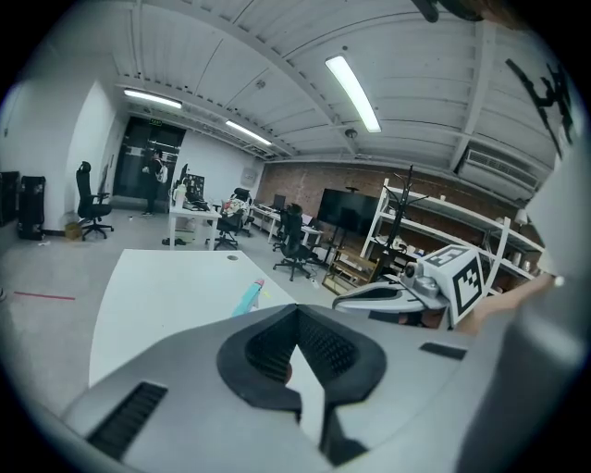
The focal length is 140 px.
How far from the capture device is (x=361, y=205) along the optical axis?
249.3cm

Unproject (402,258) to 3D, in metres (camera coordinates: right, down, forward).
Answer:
(1.868, 0.388, 2.084)

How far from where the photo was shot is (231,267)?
2.001ft

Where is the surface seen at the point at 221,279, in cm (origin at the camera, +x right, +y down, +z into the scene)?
(-29.1, 16.9, 50.1)

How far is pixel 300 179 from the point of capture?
4.065 metres

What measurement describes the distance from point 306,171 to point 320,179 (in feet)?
1.955

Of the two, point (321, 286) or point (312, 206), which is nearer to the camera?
point (321, 286)

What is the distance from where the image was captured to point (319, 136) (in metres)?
2.909

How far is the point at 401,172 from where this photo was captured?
2.310 metres

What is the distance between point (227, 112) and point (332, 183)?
309.7 centimetres

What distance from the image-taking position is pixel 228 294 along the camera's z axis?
0.435m

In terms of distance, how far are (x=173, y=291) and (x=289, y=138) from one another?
4203 millimetres

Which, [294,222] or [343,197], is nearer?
[294,222]

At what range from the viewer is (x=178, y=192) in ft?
3.998

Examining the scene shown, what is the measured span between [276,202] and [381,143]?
3075 millimetres

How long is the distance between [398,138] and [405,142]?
0.166m

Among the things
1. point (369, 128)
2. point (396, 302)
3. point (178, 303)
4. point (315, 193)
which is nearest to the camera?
point (396, 302)

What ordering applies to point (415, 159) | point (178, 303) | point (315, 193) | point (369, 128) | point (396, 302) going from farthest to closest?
point (315, 193), point (415, 159), point (369, 128), point (178, 303), point (396, 302)

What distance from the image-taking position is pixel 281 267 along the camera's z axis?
2584 mm

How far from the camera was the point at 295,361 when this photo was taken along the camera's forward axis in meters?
0.263

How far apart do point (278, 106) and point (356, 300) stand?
10.758 ft

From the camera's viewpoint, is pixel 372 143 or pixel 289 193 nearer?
pixel 372 143

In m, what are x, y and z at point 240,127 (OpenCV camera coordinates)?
(-1.245, -2.472, 2.557)
